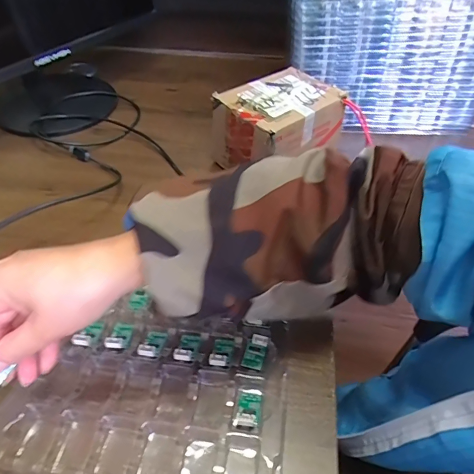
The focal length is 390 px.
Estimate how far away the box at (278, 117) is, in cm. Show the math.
Edge pixels: (212, 122), (346, 96)
Actual size ≈ 18.1 cm
Size in pixels = √((346 − 212)² + (122 − 96)²) = 136 px
Distance from the camera = focal length × actual size ÷ size in pixels = 390 × 18.1 ÷ 136 = 51.9 cm
